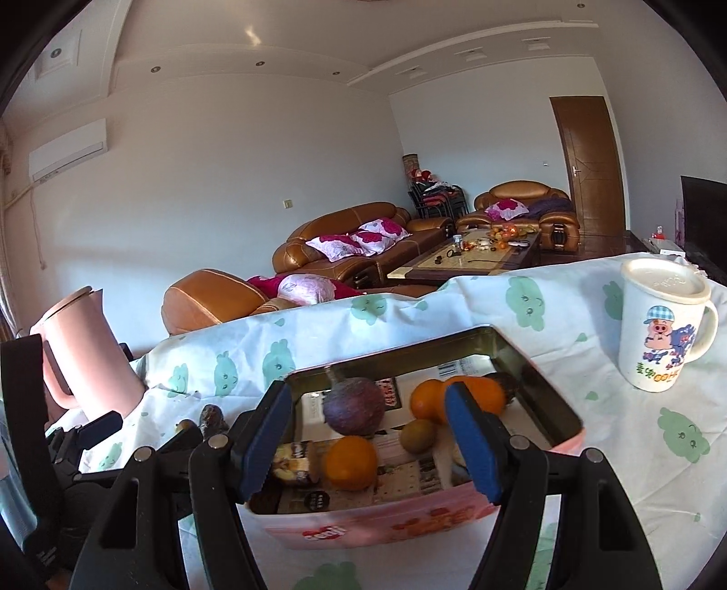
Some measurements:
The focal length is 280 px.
The depth of the spot at column 295, row 229 is 2.8 m.
Along the camera's viewing axis, the spot at column 439, row 190 is 3.7 m out.
The spot at column 310, row 256 is at a depth of 2.5 m.
